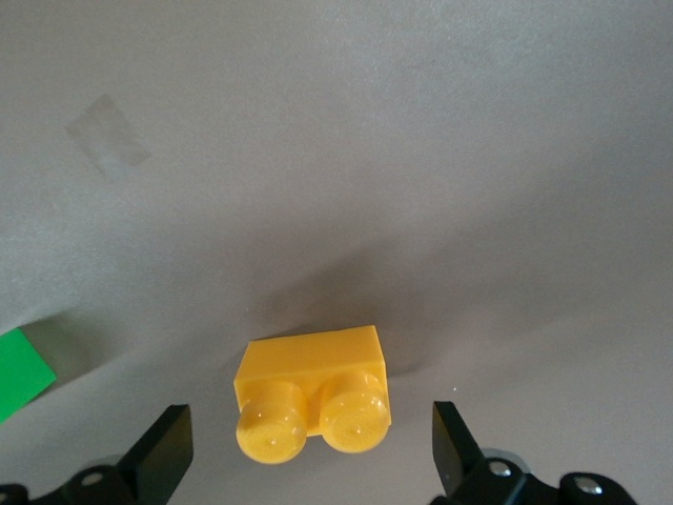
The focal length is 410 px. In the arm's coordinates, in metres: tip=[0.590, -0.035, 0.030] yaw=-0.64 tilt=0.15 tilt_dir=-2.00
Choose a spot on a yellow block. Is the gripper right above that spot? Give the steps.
Yellow block: at (312, 395)
Where the gripper would land: (314, 411)
Gap right in the image ≈ 0.000 m
Gap up in the image ≈ 0.007 m
Image right, in the arm's axes = (cos(yaw), sin(yaw)) = (cos(-0.64), sin(-0.64)) = (0.802, -0.597)
Image up, in the arm's axes = (-sin(yaw), cos(yaw)) = (0.597, 0.802)
Move = gap right × image right + gap up × image up = 0.000 × (0.802, -0.597) + 0.007 × (0.597, 0.802) = (0.004, 0.006) m
New position = tip + move = (0.590, -0.035) + (0.004, 0.006) = (0.594, -0.029) m
Length of the move = √(0.004² + 0.006²) = 0.007 m
Lined up (within 0.02 m)? 0.007 < 0.02, so yes
